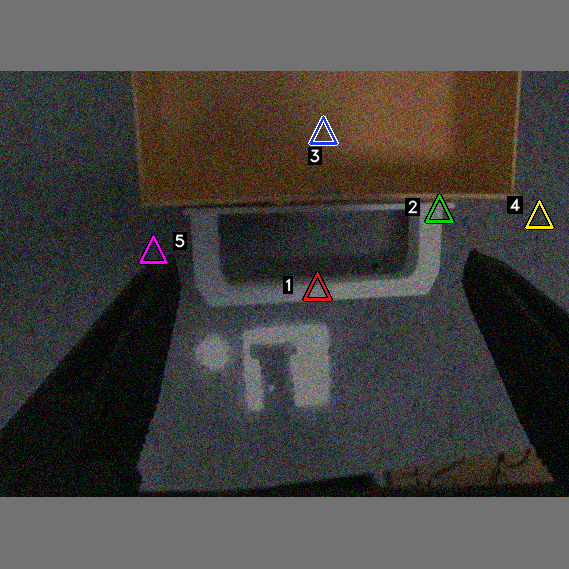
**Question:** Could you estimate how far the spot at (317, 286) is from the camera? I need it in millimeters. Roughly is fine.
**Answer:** approximately 226 mm

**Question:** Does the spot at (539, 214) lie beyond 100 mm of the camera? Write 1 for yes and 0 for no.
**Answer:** 1

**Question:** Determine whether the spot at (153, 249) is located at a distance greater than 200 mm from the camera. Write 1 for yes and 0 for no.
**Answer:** 1

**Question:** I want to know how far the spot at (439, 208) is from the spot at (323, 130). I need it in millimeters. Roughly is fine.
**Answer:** approximately 89 mm

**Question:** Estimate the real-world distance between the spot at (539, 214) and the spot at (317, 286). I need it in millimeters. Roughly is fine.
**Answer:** approximately 182 mm

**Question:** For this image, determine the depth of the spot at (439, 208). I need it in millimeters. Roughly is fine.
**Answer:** approximately 222 mm

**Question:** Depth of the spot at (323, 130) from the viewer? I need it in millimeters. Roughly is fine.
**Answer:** approximately 245 mm

